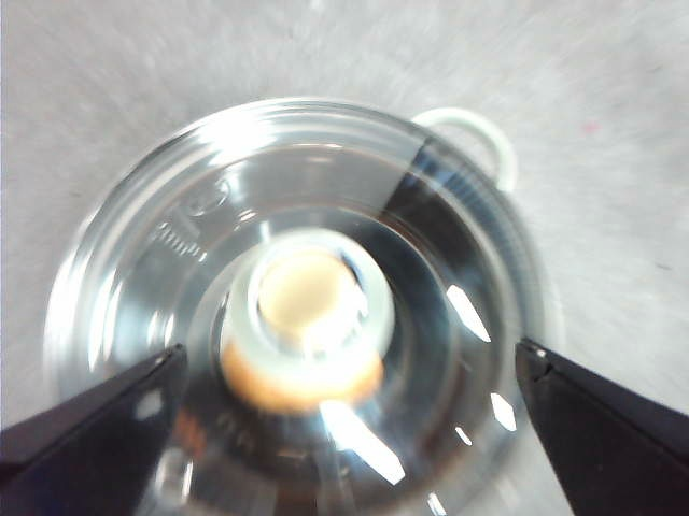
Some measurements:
The lid at (338, 269), left or right of the fingertips, and how much?
=> 0.5 centimetres to the left
what's the forward distance to the lid at (338, 269) from the fingertips along the gripper's axis
=> Roughly 6.4 centimetres
